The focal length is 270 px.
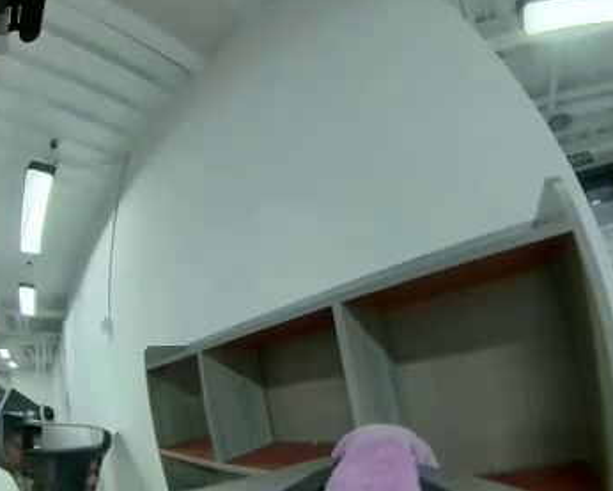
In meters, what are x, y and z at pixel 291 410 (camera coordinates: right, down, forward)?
(-0.042, 0.311, 0.457)

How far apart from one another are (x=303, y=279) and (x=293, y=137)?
14.21 inches

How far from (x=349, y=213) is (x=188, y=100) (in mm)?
1283

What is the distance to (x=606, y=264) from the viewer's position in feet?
0.683

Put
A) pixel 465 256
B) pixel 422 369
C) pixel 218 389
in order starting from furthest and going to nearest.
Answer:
pixel 218 389 → pixel 422 369 → pixel 465 256

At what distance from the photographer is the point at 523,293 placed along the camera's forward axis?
0.270 m

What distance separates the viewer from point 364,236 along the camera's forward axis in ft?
1.513

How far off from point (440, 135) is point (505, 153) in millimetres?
116

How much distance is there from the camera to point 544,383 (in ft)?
0.705

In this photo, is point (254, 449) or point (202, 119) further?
point (202, 119)

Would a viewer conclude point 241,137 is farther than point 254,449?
Yes

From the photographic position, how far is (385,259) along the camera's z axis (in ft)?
1.385

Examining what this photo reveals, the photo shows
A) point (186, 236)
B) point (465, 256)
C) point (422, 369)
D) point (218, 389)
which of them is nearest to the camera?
point (465, 256)

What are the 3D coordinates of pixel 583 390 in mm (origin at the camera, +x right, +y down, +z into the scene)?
(330, 157, 178)

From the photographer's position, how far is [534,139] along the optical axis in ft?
1.045

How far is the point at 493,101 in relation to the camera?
1.240 feet

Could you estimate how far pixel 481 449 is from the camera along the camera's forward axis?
235 millimetres

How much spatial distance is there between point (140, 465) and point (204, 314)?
968 mm

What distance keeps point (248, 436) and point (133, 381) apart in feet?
3.038

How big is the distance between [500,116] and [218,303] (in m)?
0.727

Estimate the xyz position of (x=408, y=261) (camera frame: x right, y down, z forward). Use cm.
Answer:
(15.4, 2.0, 39.1)

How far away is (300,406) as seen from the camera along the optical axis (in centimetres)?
44.6

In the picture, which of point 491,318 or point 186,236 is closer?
point 491,318
